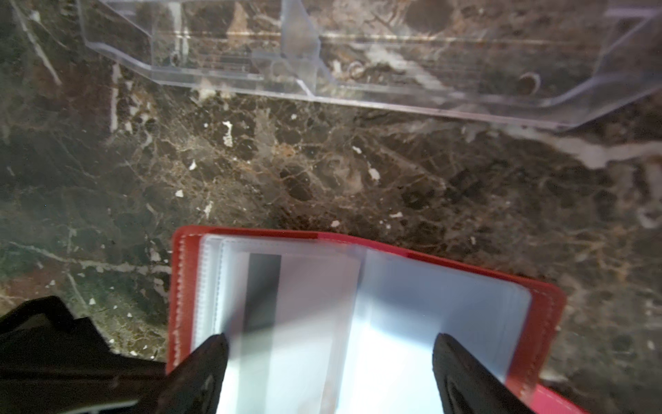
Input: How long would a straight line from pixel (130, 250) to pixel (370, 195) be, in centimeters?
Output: 17.7
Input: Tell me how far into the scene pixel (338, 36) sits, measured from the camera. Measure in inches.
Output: 3.9
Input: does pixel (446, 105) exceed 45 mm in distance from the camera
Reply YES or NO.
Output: YES.
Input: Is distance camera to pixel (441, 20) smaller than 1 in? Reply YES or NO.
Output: NO.
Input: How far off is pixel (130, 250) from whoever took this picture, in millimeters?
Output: 167
